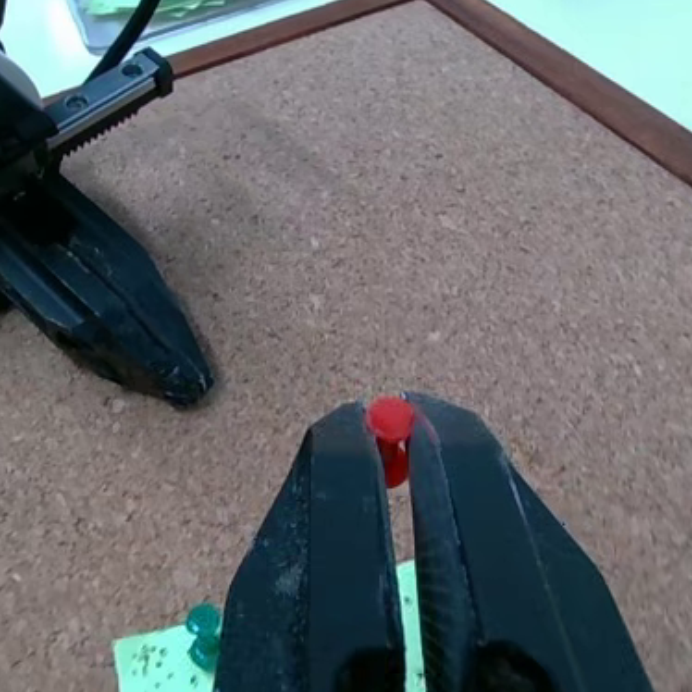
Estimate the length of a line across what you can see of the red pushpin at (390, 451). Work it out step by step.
Actual span ~ 1.2 cm
Endpoints: (390, 396), (390, 487)
Span in pixels = 487 - 396 = 91 px
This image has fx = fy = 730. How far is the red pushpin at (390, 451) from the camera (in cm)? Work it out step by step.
Distance = focal length * actual span / span in pixels = 730 * 1.2 / 91 = 9.6 cm
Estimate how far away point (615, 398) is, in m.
0.174
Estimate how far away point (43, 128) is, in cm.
18.8
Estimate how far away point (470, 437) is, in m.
0.083
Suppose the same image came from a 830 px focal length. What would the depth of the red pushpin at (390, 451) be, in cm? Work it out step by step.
Distance = focal length * actual span / span in pixels = 830 * 1.2 / 91 = 10.9 cm
